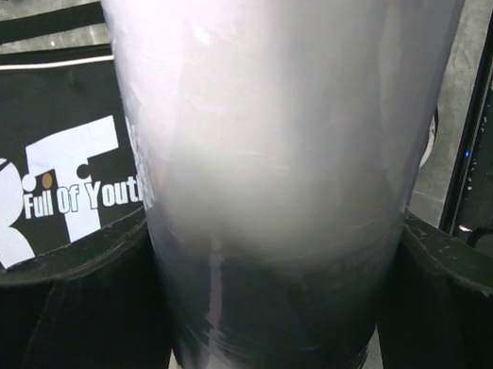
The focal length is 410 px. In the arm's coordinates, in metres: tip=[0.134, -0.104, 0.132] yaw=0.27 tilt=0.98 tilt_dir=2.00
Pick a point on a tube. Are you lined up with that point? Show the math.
Tube: pixel (282, 15)
Spot straight below the gripper: (331, 186)
Offset right in the image ~ 0.027 m (as if seen from straight overhead; perspective puts the point's pixel left of the landing spot)
Offset up in the image ~ 0.027 m
Image right, in the arm's axes = (cos(yaw), sin(yaw)) = (cos(0.27), sin(0.27)) = (0.964, 0.267)
Image up, in the arm's axes = (-sin(yaw), cos(yaw)) = (-0.267, 0.964)
Move = offset right * image right + offset up * image up = 0.027 * (0.964, 0.267) + 0.027 * (-0.267, 0.964) = (0.019, 0.033) m
New position = tip + move = (0.134, -0.104) + (0.019, 0.033) = (0.153, -0.071) m
Length of the move = sqrt(0.019**2 + 0.033**2) = 0.038 m
Lined up (within 0.02 m)? 0.038 >= 0.02, so no
